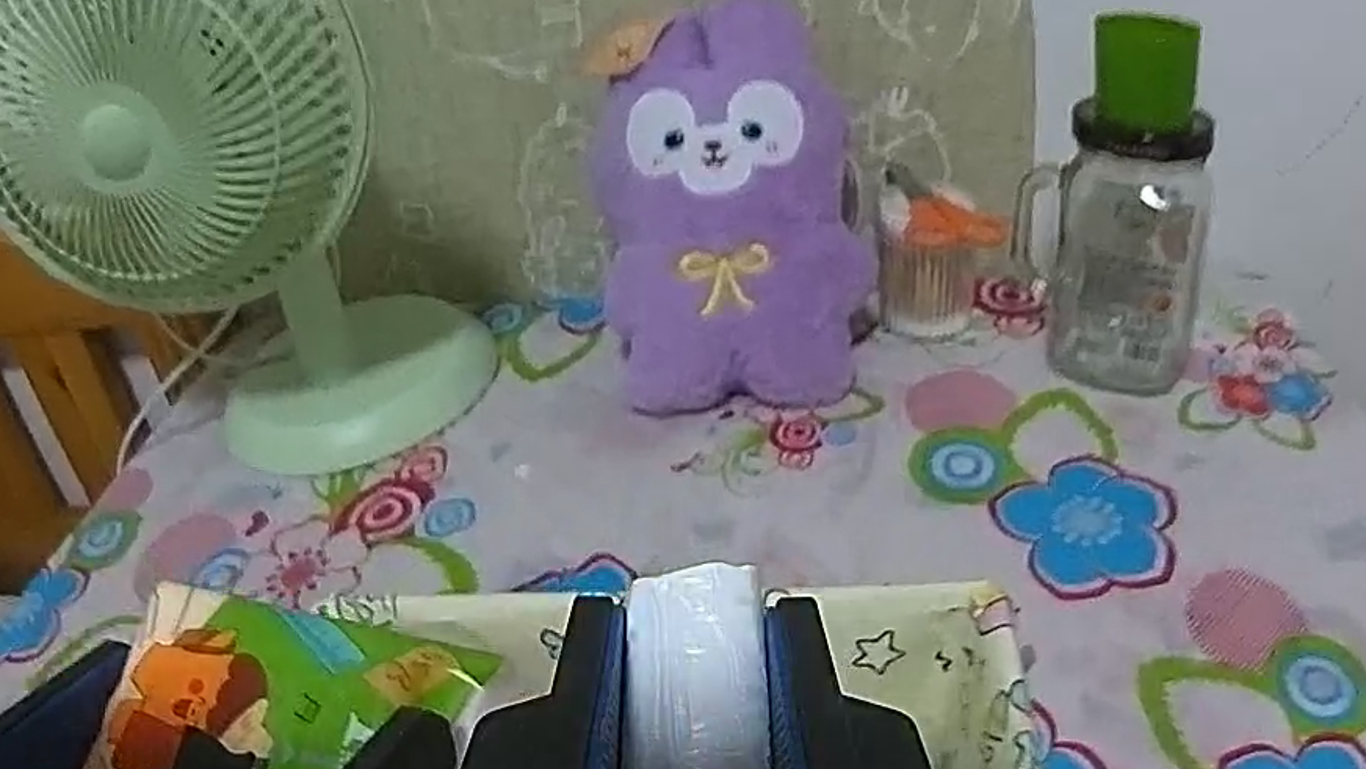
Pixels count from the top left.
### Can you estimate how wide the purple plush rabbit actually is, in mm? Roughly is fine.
121 millimetres

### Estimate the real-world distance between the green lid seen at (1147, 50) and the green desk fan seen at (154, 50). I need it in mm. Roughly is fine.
425 millimetres

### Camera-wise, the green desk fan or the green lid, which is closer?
the green desk fan

